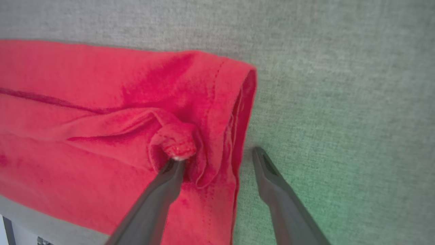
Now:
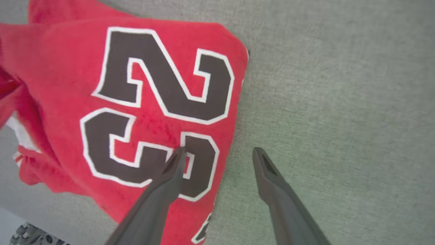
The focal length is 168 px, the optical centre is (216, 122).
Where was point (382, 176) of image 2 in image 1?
[381, 172]
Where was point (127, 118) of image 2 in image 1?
moved
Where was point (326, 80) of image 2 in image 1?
[280, 39]
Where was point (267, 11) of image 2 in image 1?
out of view
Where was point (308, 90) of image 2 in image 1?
[256, 57]
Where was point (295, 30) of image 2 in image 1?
out of view
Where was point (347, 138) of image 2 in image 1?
[321, 121]
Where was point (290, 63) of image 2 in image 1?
[225, 22]
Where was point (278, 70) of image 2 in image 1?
[211, 36]
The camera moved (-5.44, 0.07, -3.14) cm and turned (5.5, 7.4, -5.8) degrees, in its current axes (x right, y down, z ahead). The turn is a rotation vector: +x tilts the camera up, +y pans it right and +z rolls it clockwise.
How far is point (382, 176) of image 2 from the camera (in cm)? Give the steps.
In image 1: (381, 172)
Lens distortion: too large to triangulate
Depth by eye ≈ 11.7 cm
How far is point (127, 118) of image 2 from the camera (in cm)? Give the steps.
In image 1: it moved, so can't triangulate
Depth by eye ≈ 9.7 cm
